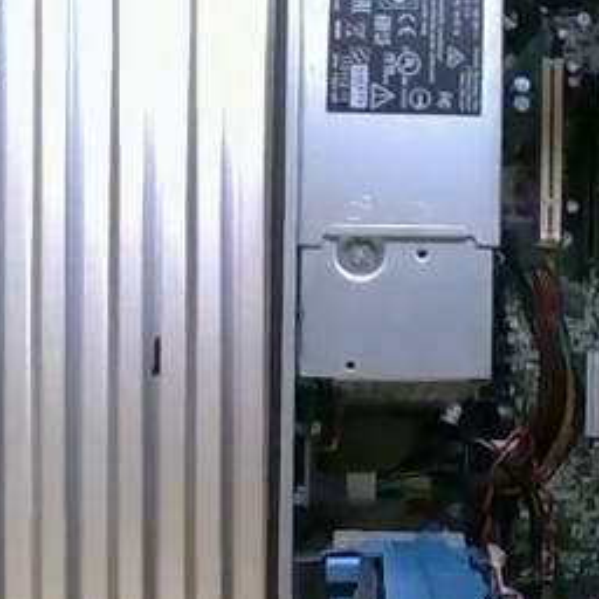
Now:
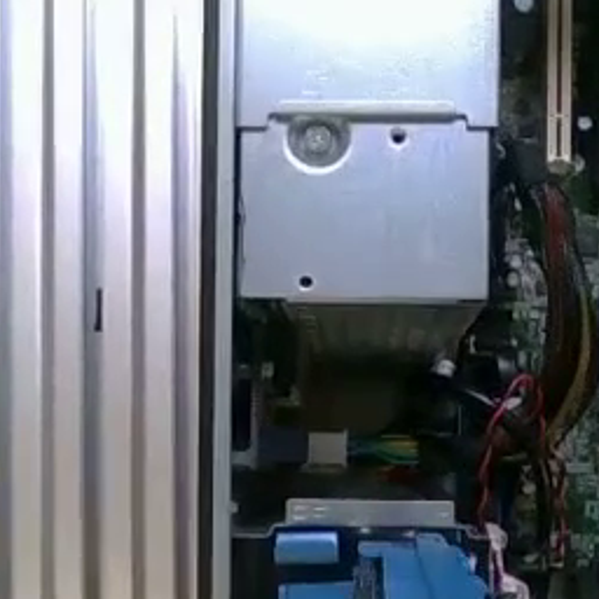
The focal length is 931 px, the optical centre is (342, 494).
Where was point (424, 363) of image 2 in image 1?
[437, 411]
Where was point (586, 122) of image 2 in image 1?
[573, 206]
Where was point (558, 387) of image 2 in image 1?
[548, 432]
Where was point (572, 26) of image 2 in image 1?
[562, 124]
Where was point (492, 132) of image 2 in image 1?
[495, 249]
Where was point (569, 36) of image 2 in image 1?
[560, 133]
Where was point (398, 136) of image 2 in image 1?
[422, 253]
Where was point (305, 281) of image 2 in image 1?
[350, 365]
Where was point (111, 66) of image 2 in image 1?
[168, 150]
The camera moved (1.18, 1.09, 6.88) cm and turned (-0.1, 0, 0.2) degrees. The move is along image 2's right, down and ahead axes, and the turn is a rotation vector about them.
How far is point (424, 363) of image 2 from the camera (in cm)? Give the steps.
Same point in image 1: (437, 411)
Lens distortion: small
Corrected for the turn = (437, 411) rotated by (0.1, 0, -0.2) degrees = (437, 409)
Disparity in y = 409 - 363 = 46 px
Pixels from centre = 409 - 494 = -85 px
Depth = (focal length · move down - pixels from centre · move ahead) / disparity = (931 · 1.09 - (-85) · 6.88) / 46 = (1014.79 - (-584.8)) / 46 = 1599.59 / 46 = 34.8 cm
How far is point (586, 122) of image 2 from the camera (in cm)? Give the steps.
Same point in image 1: (573, 206)
Lens distortion: small
Corrected for the turn = (573, 206) rotated by (0.1, 0, -0.2) degrees = (572, 203)
Disparity in y = 203 - 122 = 81 px
Pixels from centre = 203 - 494 = -291 px
Depth = (focal length · move down - pixels from centre · move ahead) / disparity = (931 · 1.09 - (-291) · 6.88) / 81 = (1014.79 - (-2002.08)) / 81 = 3016.87 / 81 = 37.2 cm
